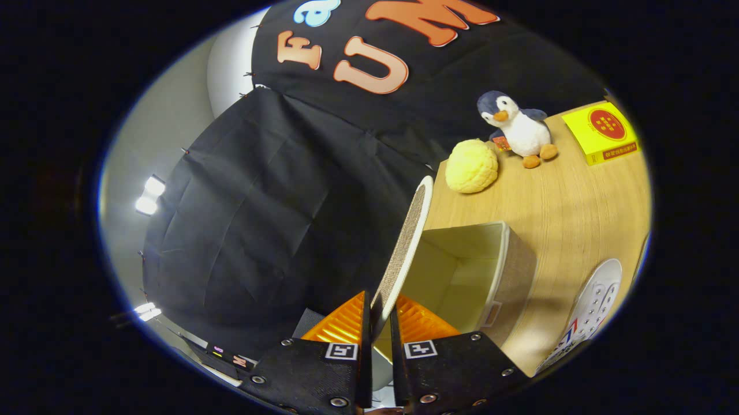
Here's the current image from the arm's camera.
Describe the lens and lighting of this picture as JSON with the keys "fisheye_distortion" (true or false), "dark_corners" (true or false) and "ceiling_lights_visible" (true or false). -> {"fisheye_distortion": true, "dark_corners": true, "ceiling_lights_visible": true}
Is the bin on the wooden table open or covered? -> The bin is open at the top, so its inside can be seen.
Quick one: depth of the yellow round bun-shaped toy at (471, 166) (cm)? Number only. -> 41.2
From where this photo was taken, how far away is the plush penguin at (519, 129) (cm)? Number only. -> 29.1
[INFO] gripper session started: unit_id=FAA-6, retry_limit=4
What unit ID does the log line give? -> The log line gives the unit ID as FAA-6.
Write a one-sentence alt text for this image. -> Fisheye view from a gripper with orange fingers over a wooden table holding a plush penguin, a yellow bumpy ball, a yellow box and an open bin, with a black cloth backdrop behind.
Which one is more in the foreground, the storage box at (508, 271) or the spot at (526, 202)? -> storage box at (508, 271)
